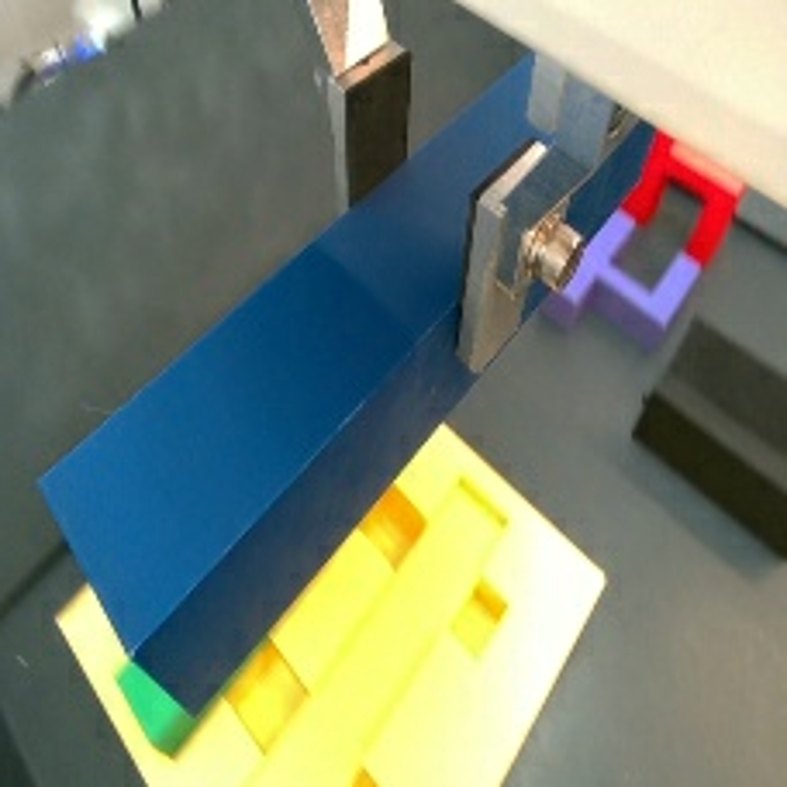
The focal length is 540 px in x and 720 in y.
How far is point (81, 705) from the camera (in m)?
0.345
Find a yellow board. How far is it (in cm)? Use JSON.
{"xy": [412, 674], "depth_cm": 30.7}
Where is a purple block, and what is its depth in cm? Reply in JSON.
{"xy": [647, 312], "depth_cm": 44.1}
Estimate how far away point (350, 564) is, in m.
0.326
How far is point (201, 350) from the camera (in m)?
0.120
